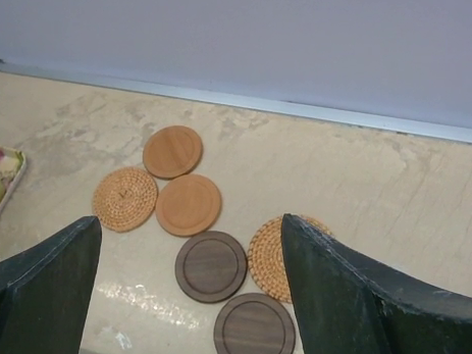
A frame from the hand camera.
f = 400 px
L/R offset to the woven coaster at (126,194) ... 93 mm to the left
lateral gap to the tan wooden coaster at (174,149) ... 25 mm to the left
tool tip to the woven coaster at (126,194) along axis ... 264 mm
